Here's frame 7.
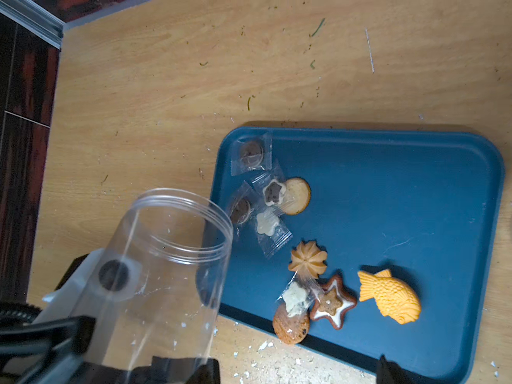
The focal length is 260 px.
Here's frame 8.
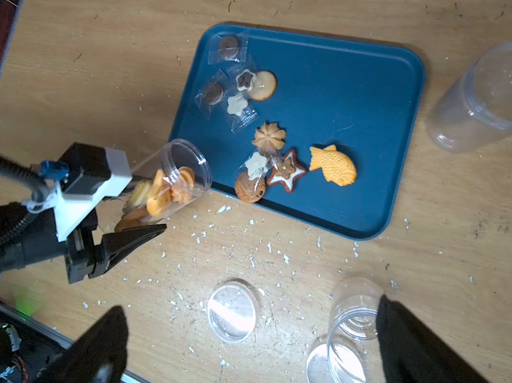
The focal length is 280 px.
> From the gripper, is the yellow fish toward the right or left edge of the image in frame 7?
Right
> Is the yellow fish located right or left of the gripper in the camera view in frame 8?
Right
